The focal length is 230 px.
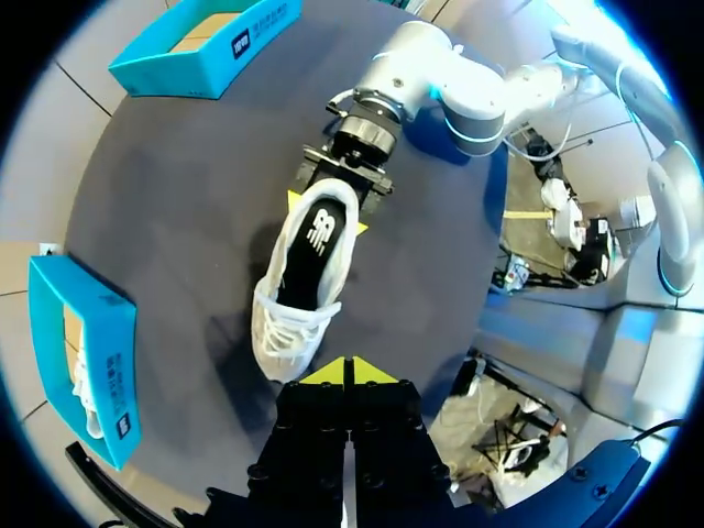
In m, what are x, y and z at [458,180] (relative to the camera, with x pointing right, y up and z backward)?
(0.216, 0.177, -0.407)

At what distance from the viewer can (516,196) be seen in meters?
1.44

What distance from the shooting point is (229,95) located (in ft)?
1.00

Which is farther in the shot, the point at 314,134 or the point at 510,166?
the point at 510,166

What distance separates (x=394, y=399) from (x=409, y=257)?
12.88 inches

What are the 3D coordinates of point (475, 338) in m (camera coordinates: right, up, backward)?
(0.471, -0.259, -0.757)

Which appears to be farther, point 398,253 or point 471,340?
point 471,340

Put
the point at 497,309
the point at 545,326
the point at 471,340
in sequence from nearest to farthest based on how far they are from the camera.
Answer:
the point at 471,340 < the point at 545,326 < the point at 497,309

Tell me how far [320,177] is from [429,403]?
0.47 m

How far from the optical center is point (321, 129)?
13.66 inches

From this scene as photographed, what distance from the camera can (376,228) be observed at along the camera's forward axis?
37.2 centimetres

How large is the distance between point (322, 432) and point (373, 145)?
0.804 ft

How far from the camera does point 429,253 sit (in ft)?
1.29

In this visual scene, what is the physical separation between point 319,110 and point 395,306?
37.2 cm

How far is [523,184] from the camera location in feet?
4.78

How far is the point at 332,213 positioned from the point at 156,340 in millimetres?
378

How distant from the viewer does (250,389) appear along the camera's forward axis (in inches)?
13.08

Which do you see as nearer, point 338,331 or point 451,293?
point 338,331

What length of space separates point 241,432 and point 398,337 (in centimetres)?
35.6

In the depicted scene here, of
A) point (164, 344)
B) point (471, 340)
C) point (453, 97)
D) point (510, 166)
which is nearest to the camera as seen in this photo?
point (453, 97)

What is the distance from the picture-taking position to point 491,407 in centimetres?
145.9

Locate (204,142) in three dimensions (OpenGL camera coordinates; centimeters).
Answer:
(-25.5, 22.1, -30.2)

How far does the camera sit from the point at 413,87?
22.7cm
